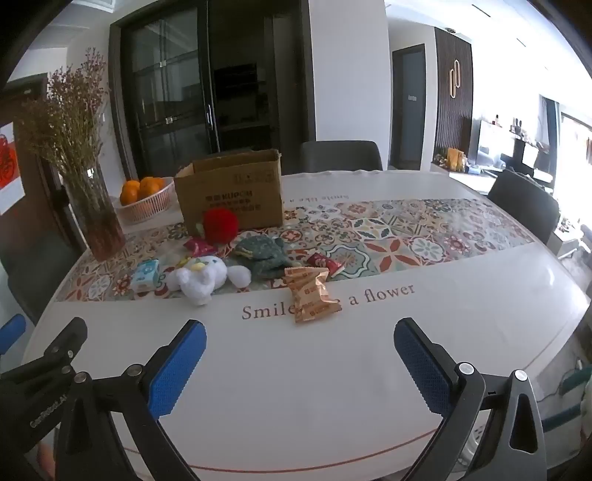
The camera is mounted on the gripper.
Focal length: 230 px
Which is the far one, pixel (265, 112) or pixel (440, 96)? Pixel (440, 96)
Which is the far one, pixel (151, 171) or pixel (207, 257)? Pixel (151, 171)
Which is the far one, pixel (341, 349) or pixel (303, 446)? Pixel (341, 349)
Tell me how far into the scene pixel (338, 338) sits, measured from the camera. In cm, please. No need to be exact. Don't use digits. Twenty-eight centimetres
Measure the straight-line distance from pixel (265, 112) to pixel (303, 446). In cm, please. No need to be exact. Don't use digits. One hundred ninety-two centimetres
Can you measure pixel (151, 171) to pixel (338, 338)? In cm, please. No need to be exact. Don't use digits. One hundred ninety-nine centimetres
